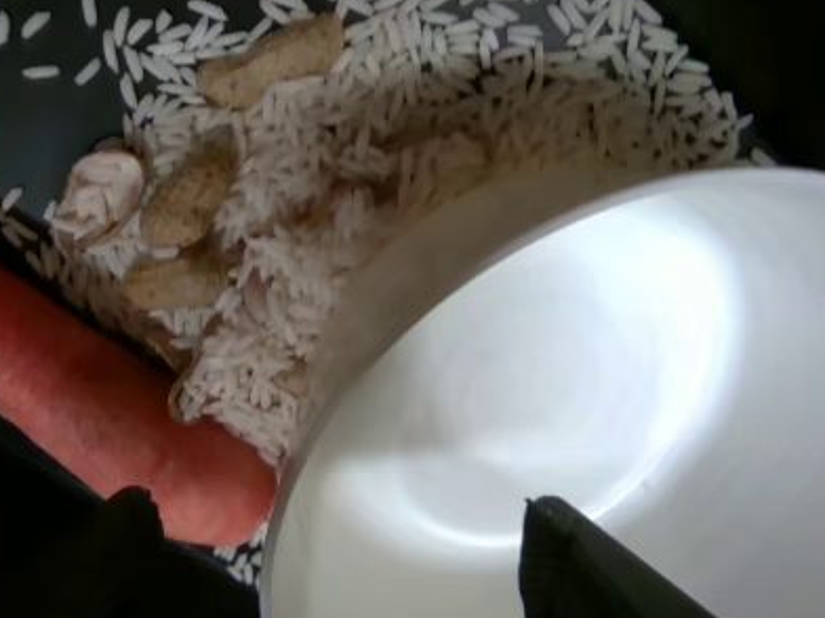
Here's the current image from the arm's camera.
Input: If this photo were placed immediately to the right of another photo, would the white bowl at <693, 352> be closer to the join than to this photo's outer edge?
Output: no
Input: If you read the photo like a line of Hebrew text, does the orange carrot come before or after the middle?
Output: after
